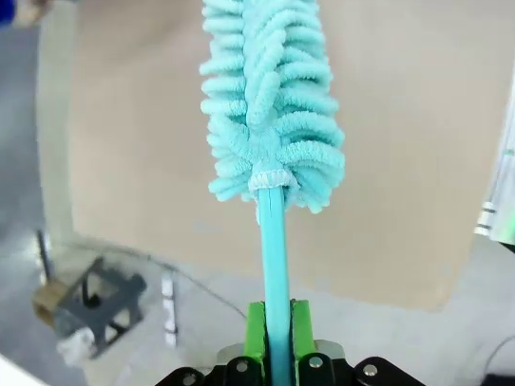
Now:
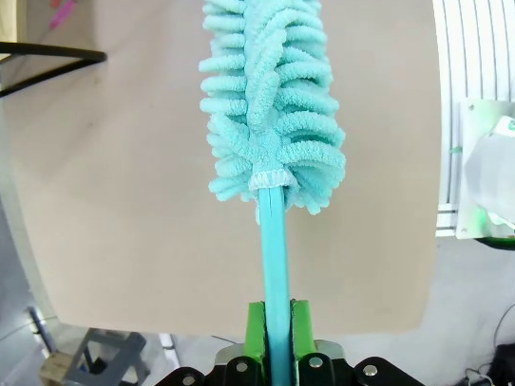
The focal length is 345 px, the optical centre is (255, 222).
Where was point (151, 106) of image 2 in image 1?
hidden
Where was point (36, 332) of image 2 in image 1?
[39, 256]
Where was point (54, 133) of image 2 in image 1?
[123, 35]
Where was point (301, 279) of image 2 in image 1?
[340, 233]
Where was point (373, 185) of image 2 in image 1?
[433, 154]
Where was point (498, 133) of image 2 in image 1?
out of view
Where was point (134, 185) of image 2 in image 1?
[194, 100]
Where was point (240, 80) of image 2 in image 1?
moved
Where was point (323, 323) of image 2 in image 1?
[349, 286]
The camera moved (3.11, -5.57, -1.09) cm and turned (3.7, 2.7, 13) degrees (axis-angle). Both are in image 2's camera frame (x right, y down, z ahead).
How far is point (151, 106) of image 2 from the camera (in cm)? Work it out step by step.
Match in image 1: hidden, so can't triangulate
Depth by eye ≈ 38.3 cm
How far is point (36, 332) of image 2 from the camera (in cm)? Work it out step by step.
Match in image 1: (39, 256)
Lens distortion: too large to triangulate
Depth by eye ≈ 182.5 cm
